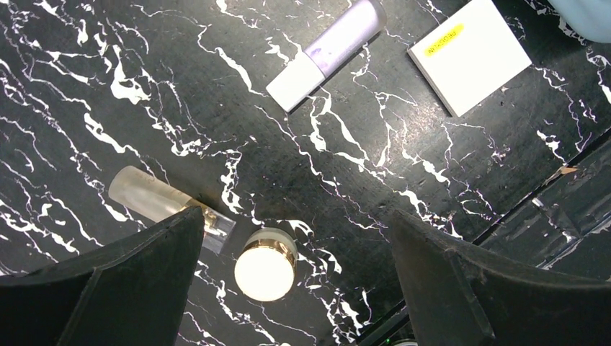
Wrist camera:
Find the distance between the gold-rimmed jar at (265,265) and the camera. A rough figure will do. 28 centimetres
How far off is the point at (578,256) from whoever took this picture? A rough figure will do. 31 centimetres
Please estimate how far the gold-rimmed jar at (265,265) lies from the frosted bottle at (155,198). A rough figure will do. 12 centimetres
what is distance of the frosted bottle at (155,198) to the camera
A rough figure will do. 29 centimetres
